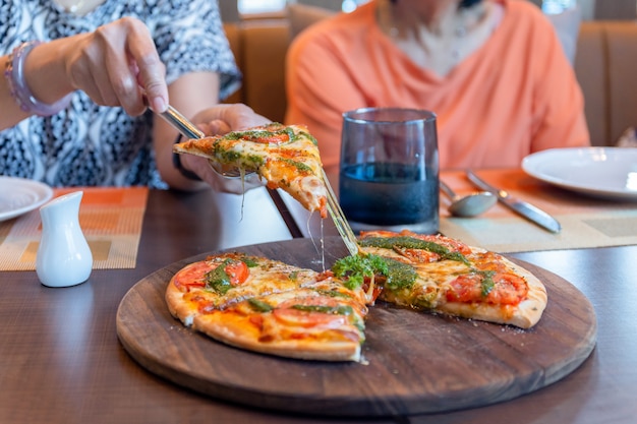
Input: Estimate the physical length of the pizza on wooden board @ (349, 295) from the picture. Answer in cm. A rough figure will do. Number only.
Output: 25
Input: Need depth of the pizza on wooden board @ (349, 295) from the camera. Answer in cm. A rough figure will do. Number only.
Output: 77
